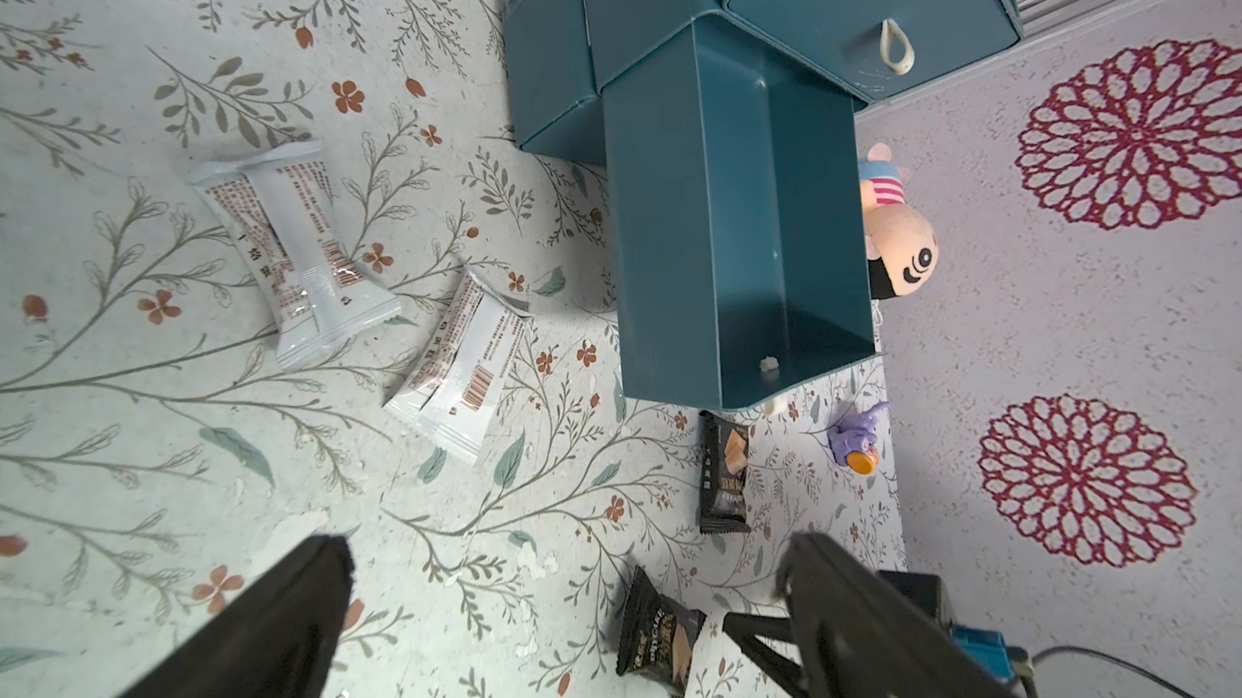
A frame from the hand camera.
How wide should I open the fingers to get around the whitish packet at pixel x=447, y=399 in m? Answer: 0.043 m
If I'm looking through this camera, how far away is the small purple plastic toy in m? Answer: 0.513 m
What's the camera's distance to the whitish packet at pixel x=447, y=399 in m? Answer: 0.238 m
